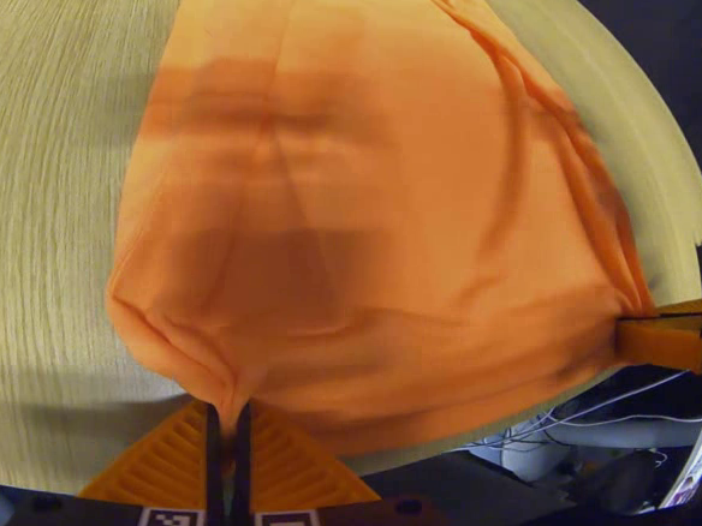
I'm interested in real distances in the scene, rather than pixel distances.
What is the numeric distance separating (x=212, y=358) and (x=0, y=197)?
0.132 meters

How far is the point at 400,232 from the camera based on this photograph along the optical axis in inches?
7.07

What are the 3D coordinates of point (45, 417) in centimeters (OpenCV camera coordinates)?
(-11.9, 7.7, 10.9)

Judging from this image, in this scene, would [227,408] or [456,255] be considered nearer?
[227,408]

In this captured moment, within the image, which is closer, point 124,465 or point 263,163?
point 124,465

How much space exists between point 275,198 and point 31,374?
13.8 cm

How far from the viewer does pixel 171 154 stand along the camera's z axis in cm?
14.8

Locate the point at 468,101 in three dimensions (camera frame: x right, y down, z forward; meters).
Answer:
(0.084, -0.115, 0.224)

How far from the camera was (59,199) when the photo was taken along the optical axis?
13.2 centimetres

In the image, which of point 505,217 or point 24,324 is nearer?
point 24,324

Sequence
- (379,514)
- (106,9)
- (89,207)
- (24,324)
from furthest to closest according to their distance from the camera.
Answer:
(106,9), (89,207), (24,324), (379,514)

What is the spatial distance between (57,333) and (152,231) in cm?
6.5

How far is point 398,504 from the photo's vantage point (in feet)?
0.247

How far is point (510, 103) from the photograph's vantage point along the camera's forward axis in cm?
24.0

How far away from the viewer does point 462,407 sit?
177mm

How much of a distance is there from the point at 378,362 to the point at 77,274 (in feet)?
0.441

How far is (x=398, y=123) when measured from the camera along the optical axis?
0.198 m

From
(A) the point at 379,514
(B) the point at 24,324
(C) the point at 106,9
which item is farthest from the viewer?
(C) the point at 106,9

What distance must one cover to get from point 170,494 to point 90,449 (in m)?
0.075

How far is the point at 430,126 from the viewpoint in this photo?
20.6 cm

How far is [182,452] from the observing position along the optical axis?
0.097 metres

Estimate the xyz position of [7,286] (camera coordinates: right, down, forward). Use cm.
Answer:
(-14.2, 1.3, 11.4)

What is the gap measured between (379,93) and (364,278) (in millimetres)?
120
